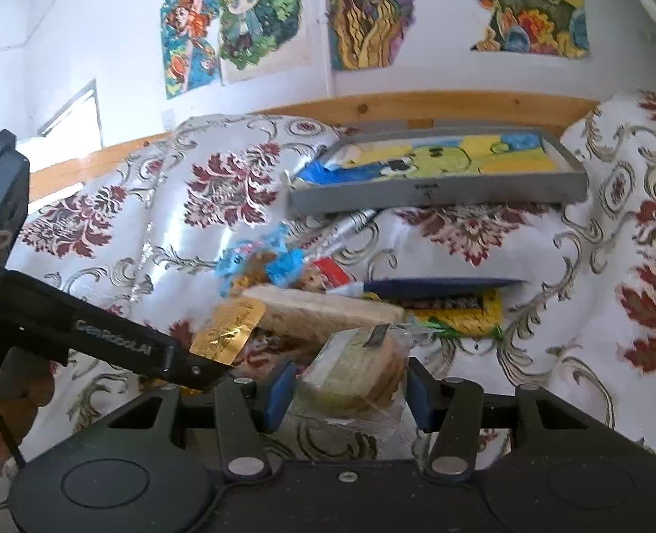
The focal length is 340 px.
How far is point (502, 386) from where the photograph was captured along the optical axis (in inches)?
7.38

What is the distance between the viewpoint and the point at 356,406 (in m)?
0.117

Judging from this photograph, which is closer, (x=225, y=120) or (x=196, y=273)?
(x=196, y=273)

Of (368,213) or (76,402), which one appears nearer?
(76,402)

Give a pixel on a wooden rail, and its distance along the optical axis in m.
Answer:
(391,102), 0.579 m

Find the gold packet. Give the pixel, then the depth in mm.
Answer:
[228,329], 215 mm

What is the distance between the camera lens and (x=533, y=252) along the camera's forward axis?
0.894ft

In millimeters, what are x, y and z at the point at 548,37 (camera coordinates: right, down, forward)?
(397, -434, 441)

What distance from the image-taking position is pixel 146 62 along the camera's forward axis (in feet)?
2.855

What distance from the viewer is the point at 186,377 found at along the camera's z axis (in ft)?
0.464

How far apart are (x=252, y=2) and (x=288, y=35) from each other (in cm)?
15.6

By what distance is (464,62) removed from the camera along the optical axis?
54.2cm

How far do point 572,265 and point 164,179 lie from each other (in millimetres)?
521

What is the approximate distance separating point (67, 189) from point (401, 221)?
60.2 cm

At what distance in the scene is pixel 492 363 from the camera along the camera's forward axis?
209mm

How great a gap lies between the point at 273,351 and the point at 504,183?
27.8 cm

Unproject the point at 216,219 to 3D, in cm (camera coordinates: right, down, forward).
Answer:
(-15.1, -6.5, 45.4)

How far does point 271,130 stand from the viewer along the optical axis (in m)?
0.558

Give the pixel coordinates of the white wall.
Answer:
(89, 32)

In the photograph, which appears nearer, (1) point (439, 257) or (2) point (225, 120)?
(1) point (439, 257)
